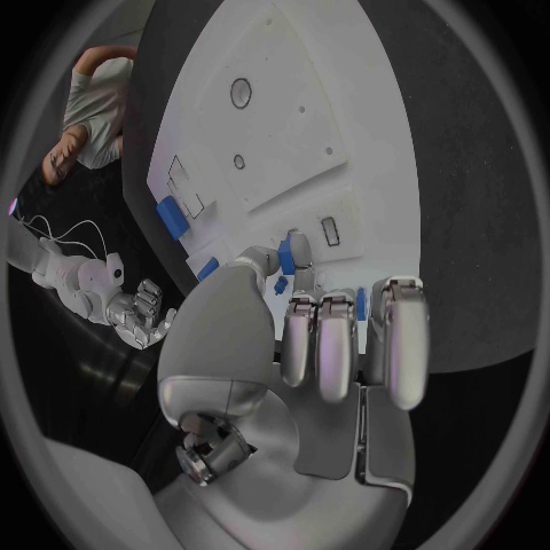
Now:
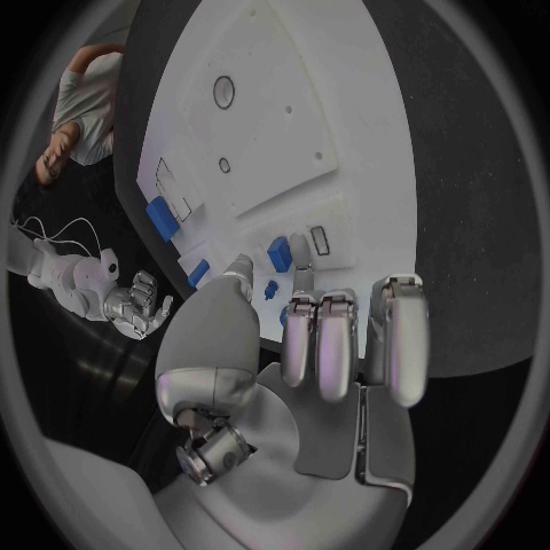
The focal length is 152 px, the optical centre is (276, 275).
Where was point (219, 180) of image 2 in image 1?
[233, 176]
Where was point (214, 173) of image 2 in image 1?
[229, 170]
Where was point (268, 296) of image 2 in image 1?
[278, 291]
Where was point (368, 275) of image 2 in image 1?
[375, 265]
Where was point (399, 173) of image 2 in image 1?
[401, 165]
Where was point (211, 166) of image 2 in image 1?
[225, 163]
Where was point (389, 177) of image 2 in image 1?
[392, 169]
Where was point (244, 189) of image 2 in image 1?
[258, 184]
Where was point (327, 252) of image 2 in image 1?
[337, 243]
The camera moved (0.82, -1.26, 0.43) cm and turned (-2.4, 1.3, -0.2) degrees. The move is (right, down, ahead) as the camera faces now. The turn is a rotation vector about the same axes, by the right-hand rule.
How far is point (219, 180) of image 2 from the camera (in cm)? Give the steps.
Match in image 1: (233, 176)
Lens distortion: too large to triangulate
Estimated depth ≈ 12.7 cm
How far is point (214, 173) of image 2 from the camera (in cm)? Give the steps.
Match in image 1: (229, 170)
Lens distortion: too large to triangulate
Estimated depth ≈ 12.5 cm
